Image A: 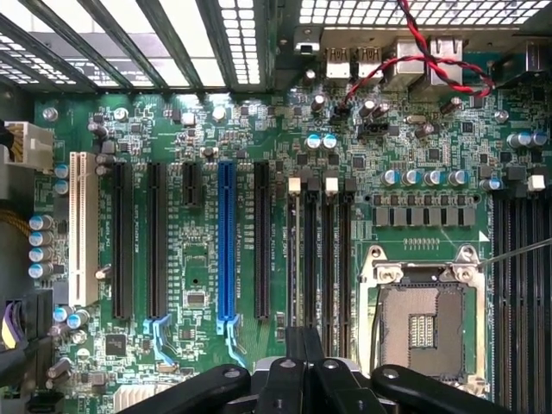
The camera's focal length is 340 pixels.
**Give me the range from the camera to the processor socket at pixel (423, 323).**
Estimated at 20.2 cm.

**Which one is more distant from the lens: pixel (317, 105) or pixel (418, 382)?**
It's pixel (317, 105).

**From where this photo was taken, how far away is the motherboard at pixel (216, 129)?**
The motherboard at pixel (216, 129) sits about 20.3 cm away.

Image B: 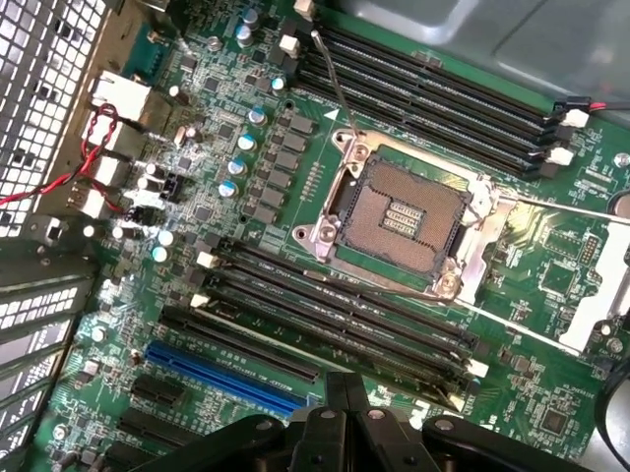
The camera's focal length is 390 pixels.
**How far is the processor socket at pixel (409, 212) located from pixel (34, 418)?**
The distance is about 23.2 cm.

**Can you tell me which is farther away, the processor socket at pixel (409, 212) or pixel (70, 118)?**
Farther: the processor socket at pixel (409, 212)

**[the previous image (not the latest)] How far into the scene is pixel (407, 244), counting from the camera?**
About 20.3 cm from the camera.

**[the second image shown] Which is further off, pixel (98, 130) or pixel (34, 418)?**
I think pixel (34, 418).

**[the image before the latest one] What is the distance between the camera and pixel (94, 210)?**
Pixel (94, 210) sits about 19.5 cm away.

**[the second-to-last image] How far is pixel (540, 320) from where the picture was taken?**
I'd estimate 20.2 cm.

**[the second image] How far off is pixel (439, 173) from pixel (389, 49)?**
Close to 7.1 cm.

